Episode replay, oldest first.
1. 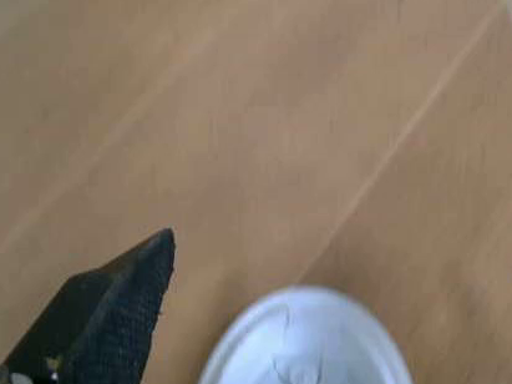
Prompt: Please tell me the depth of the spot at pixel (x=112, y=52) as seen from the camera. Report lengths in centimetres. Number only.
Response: 31.6

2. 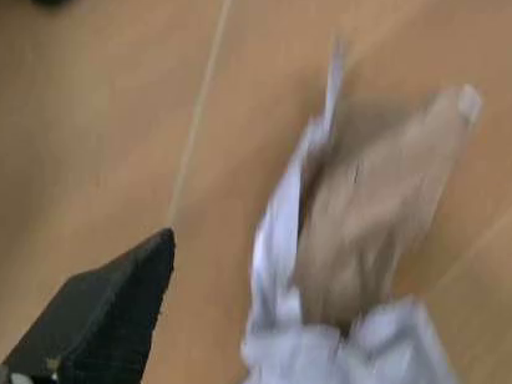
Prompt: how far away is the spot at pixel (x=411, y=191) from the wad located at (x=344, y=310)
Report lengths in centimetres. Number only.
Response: 7.2

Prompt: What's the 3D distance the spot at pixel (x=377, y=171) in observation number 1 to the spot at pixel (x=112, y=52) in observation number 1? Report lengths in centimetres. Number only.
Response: 20.7

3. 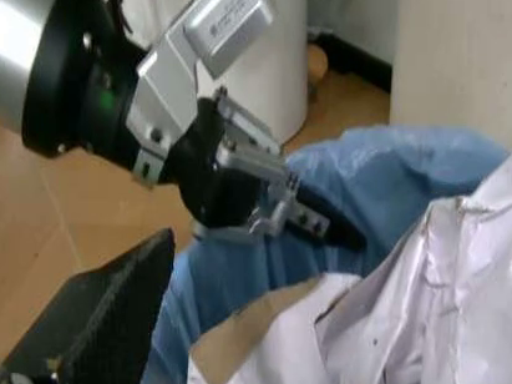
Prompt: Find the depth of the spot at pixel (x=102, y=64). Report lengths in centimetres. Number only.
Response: 20.0

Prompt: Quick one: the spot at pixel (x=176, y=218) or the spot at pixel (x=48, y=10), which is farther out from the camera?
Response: spot at pixel (x=176, y=218)

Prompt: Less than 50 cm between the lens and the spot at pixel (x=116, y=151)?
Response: Yep

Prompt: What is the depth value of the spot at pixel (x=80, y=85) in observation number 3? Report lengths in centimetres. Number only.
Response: 19.8

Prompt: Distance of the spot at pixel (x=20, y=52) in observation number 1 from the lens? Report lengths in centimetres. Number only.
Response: 33.6

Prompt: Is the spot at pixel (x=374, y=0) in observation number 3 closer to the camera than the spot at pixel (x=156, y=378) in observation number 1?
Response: Nope

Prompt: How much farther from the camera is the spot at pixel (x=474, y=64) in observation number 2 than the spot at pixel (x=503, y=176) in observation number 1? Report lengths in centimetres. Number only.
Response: 9.4

